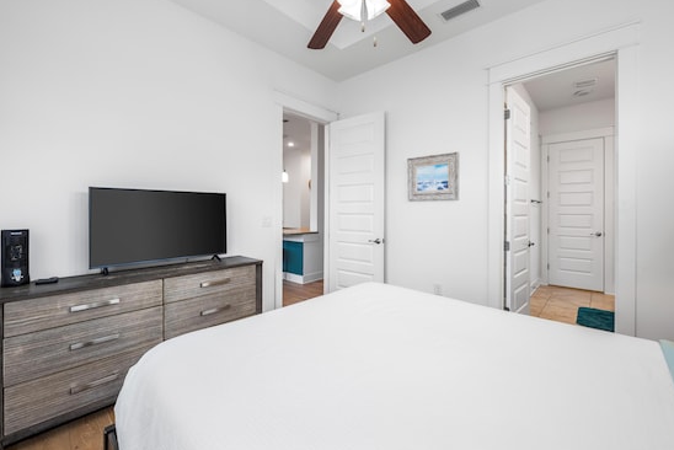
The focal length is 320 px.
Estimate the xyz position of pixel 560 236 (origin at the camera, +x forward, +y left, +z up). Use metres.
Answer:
(5.04, -3.55, -0.18)

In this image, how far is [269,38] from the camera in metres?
3.03

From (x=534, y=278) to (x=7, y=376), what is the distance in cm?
584

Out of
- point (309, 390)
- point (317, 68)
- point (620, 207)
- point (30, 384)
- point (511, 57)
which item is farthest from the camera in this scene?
point (317, 68)

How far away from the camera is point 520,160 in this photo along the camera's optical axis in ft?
10.0

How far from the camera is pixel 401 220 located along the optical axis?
3.45 m

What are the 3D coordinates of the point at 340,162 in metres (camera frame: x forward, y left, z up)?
(3.78, -0.04, 0.75)

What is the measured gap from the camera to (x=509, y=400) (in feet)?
2.87

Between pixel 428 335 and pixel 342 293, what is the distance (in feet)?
2.30

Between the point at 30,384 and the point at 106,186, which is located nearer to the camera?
the point at 30,384

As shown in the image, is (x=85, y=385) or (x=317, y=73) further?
(x=317, y=73)

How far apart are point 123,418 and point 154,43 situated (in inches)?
102

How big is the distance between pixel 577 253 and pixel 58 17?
6.43 meters

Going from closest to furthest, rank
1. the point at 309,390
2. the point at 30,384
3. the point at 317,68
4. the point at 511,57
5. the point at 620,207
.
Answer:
1. the point at 309,390
2. the point at 30,384
3. the point at 620,207
4. the point at 511,57
5. the point at 317,68

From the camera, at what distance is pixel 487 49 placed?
2814 millimetres

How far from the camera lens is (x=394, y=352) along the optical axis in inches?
45.7

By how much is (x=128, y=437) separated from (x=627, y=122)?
3.22 m

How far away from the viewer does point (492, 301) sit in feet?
9.20

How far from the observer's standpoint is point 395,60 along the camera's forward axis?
345cm

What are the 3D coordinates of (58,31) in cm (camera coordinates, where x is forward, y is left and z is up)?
(201, 179, 125)

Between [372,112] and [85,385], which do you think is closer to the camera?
[85,385]

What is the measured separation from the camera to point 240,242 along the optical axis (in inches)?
119

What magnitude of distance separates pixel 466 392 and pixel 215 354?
0.83m
